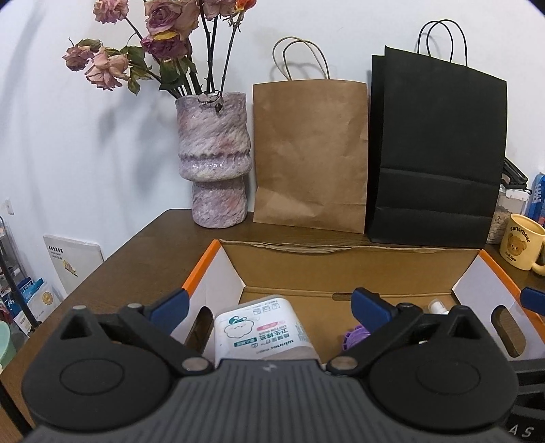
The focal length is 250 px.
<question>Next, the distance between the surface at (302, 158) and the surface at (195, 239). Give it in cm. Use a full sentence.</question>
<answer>A straight line from the surface at (302, 158) to the surface at (195, 239) would be 23.5 cm long.</answer>
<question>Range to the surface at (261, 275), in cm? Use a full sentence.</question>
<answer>The surface at (261, 275) appears at a camera distance of 29.5 cm.</answer>
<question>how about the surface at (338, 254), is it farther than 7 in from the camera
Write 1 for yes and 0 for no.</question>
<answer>1</answer>
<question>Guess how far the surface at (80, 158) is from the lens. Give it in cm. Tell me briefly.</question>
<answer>The depth of the surface at (80, 158) is 59.4 cm.</answer>
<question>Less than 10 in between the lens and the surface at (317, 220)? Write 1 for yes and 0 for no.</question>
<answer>0</answer>
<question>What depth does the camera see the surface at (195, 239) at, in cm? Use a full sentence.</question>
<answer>The distance between the lens and the surface at (195, 239) is 43.6 cm.</answer>
